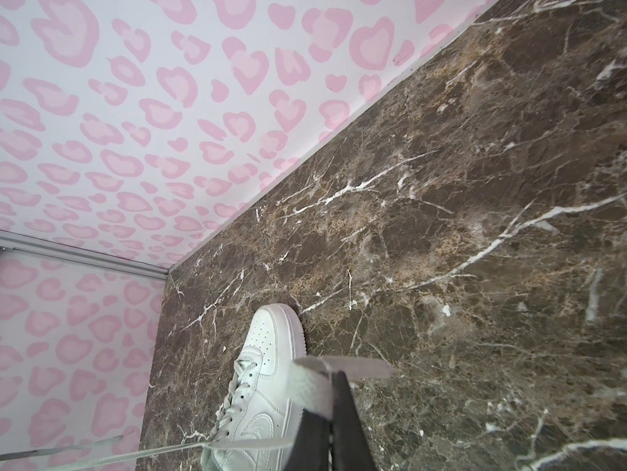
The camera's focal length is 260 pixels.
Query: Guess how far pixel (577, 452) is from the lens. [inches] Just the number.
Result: 7.4
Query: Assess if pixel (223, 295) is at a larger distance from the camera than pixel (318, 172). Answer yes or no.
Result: yes
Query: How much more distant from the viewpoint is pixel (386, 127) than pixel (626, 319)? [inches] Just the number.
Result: 9.0
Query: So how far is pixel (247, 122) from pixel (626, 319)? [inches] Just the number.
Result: 21.9
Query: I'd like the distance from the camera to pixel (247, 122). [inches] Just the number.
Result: 20.2
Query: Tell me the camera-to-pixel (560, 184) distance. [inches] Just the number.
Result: 9.5
